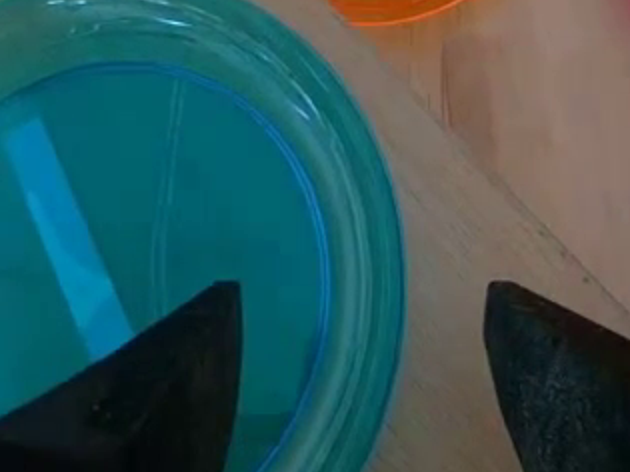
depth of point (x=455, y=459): 13 centimeters.
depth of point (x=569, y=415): 8 centimeters.
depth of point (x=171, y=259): 15 centimeters.
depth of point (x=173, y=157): 16 centimeters.
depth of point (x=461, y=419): 13 centimeters.
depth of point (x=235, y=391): 10 centimeters.
